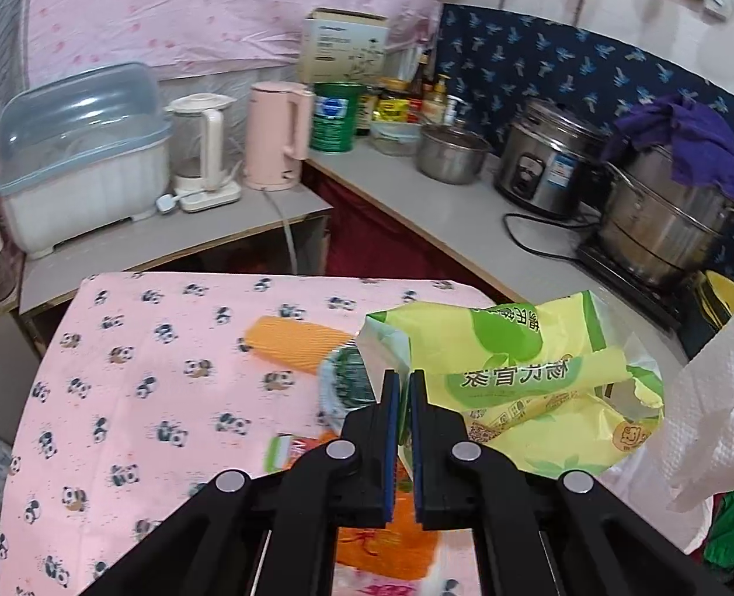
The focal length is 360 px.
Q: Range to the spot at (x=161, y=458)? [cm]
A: Approximately 30.2 cm
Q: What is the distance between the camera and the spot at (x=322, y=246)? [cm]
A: Approximately 84.5 cm
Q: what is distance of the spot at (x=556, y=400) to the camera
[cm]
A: Approximately 13.5 cm
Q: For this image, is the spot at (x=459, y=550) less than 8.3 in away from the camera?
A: Nope
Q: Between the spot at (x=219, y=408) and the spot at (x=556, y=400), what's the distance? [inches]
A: Approximately 13.6 in
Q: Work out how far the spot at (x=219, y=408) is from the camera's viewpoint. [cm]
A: Approximately 36.3 cm
